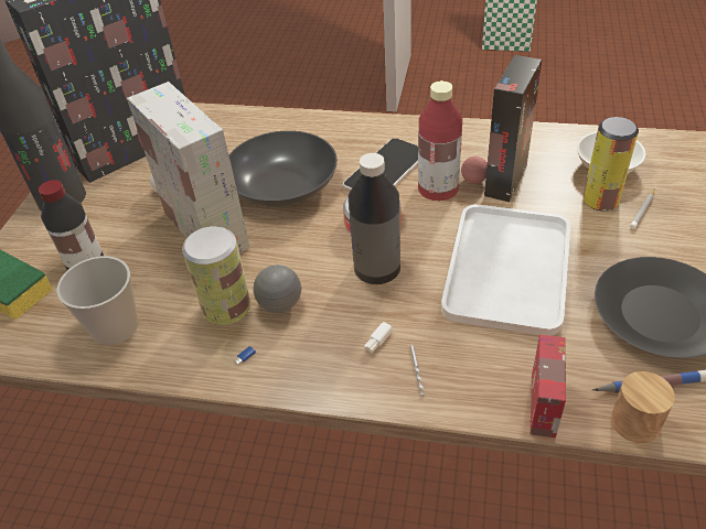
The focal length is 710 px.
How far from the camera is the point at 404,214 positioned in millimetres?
1064

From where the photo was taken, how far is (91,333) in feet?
2.962

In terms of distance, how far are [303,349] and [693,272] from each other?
1.698 ft

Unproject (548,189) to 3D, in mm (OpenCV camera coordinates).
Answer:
(302, -116, 1085)

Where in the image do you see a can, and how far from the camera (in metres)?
[217,274], 0.861 metres

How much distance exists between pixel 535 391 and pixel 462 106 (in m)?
1.901

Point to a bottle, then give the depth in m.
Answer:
[67, 225], 0.948 m

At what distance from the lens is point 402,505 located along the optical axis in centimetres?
148.9

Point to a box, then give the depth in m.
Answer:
[548, 386], 0.746 m

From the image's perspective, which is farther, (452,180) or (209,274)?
(452,180)

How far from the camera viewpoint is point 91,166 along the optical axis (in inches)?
45.27

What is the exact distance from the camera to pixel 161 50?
1121mm

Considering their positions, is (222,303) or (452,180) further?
(452,180)

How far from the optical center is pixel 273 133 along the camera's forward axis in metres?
1.159

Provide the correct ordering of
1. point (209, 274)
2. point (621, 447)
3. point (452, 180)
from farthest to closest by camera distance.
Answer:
point (452, 180) → point (209, 274) → point (621, 447)

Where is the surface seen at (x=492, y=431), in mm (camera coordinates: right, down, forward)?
(157, 188, 796)

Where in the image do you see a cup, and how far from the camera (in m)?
(96, 289), 0.932 m

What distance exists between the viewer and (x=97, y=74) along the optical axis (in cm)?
107.4

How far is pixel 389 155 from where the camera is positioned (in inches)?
45.46

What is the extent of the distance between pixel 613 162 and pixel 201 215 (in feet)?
1.865

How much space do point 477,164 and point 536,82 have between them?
0.486ft
